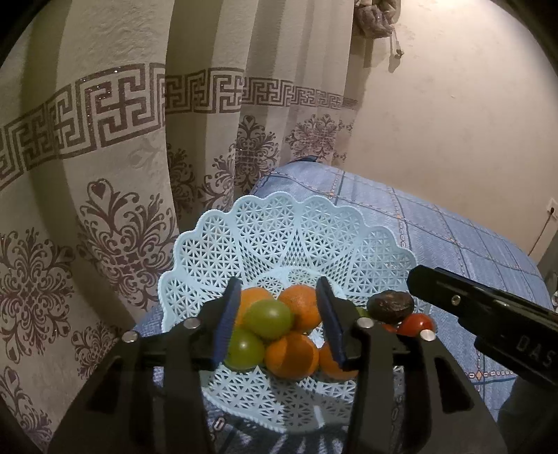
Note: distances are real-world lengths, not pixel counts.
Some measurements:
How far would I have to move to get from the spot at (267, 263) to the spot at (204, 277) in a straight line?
7.0 cm.
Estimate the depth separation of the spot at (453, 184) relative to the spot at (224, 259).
63.6 cm.
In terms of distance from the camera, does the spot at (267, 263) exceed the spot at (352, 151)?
No.
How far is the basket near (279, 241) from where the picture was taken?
23.0 cm.
